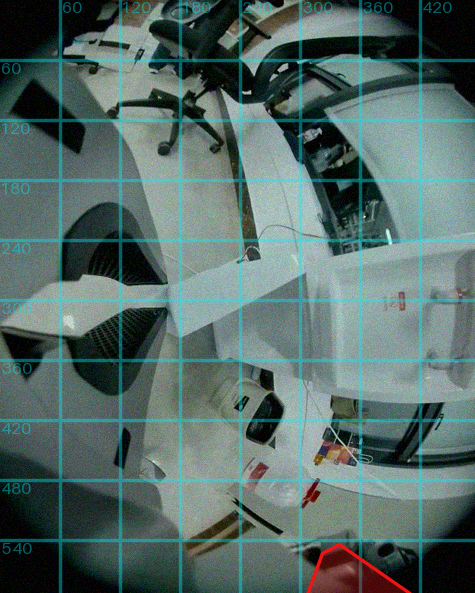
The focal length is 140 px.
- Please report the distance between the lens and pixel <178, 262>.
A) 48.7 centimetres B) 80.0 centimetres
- A
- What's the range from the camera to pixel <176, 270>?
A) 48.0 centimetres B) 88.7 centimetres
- A
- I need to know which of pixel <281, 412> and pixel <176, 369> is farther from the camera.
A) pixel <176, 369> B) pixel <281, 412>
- B
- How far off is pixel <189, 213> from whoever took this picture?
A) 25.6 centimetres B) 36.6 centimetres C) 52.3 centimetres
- C
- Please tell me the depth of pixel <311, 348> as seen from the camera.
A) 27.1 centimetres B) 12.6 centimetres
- A
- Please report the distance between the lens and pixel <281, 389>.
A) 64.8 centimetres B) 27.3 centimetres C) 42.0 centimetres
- A
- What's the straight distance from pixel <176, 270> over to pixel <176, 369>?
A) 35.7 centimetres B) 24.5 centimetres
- A
